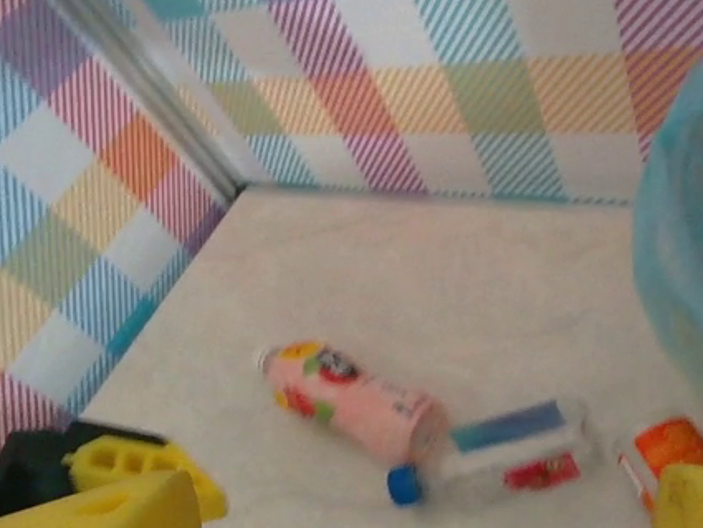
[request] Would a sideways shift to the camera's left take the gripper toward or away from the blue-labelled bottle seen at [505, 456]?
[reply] Away from
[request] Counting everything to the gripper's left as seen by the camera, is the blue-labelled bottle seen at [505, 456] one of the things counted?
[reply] No
